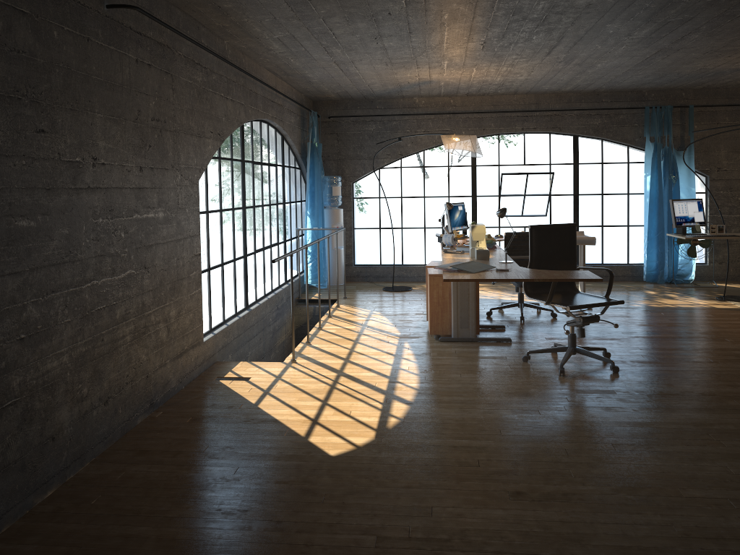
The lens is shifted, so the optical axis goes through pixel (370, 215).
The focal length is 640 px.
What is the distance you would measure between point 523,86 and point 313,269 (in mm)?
3417

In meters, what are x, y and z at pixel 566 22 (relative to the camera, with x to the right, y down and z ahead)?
(1.46, -1.44, 4.74)

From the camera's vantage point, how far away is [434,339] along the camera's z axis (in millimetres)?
5472

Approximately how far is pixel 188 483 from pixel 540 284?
2.97 metres

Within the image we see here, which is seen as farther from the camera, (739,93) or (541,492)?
(739,93)

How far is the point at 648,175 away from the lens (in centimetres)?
830

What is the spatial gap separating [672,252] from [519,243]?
10.7 ft

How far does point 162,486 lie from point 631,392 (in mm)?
2821

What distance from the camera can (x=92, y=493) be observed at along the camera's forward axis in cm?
279

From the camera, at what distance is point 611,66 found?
21.5ft

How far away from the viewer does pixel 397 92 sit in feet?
26.9

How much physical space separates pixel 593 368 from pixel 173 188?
10.3ft

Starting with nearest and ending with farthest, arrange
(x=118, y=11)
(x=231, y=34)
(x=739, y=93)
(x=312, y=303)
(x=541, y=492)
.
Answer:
(x=541, y=492) < (x=118, y=11) < (x=231, y=34) < (x=312, y=303) < (x=739, y=93)

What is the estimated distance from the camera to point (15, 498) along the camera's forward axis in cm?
256

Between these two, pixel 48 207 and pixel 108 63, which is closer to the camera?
pixel 48 207

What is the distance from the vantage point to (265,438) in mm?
3363

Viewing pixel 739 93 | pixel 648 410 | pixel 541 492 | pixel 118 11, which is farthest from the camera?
pixel 739 93

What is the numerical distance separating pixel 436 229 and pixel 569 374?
1800 cm

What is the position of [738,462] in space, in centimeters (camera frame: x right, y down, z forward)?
(173, 115, 298)

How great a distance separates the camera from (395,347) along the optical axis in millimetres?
5222

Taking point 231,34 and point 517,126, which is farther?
point 517,126

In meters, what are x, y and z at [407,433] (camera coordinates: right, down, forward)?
(0.20, 1.16, 3.39)

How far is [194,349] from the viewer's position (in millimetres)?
4440
